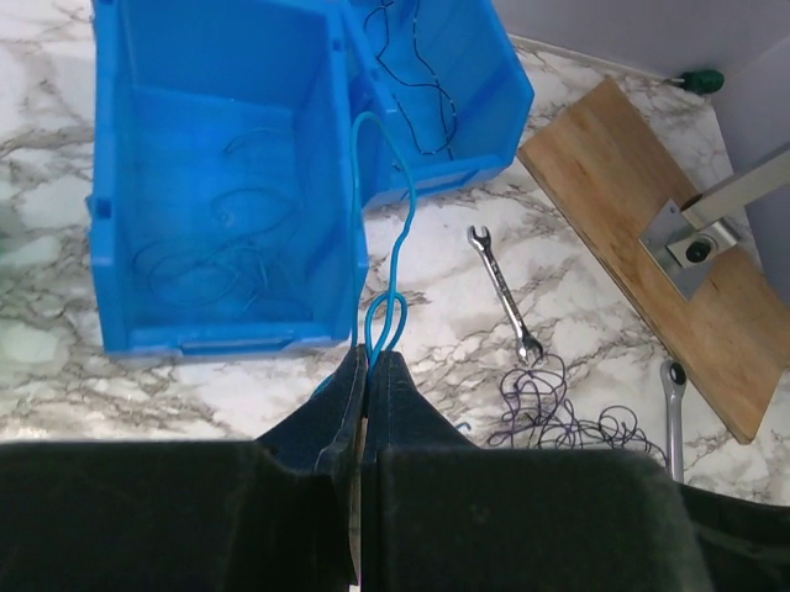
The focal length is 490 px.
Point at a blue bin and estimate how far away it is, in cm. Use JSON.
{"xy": [228, 243], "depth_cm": 37.8}
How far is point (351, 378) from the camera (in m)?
0.114
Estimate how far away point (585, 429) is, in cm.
47.9
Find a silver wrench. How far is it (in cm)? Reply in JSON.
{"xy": [482, 241], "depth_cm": 48.3}
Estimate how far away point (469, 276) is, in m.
0.470
